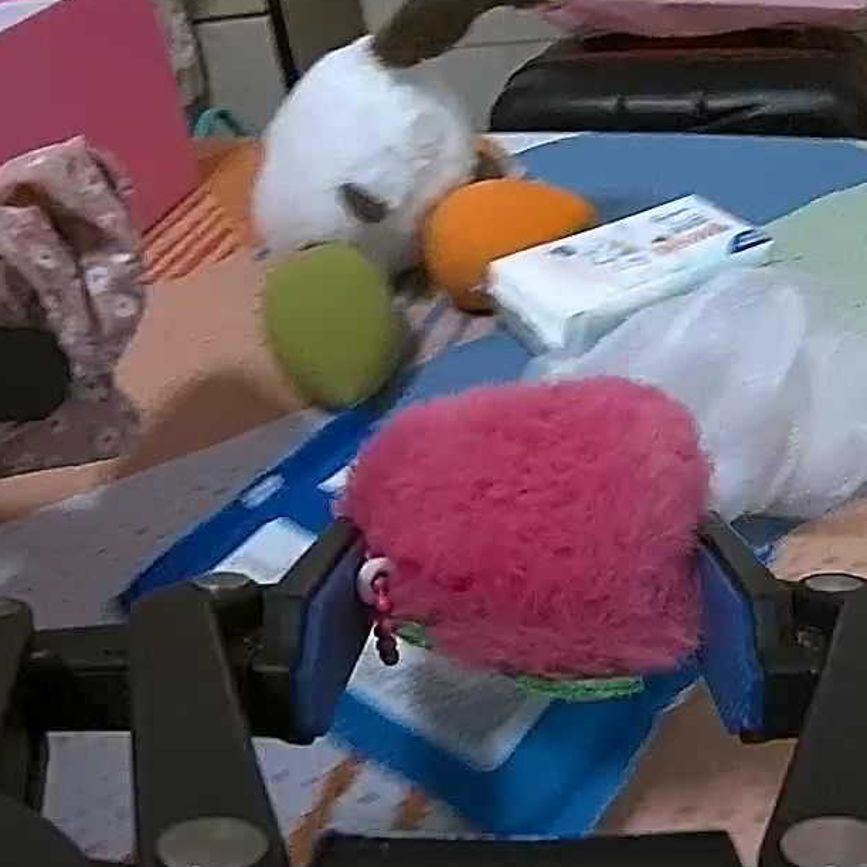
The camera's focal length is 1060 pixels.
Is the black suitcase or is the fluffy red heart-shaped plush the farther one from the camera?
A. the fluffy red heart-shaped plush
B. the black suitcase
B
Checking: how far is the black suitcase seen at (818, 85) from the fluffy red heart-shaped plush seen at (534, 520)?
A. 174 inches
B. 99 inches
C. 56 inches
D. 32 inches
D
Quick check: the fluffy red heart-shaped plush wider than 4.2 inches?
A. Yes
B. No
B
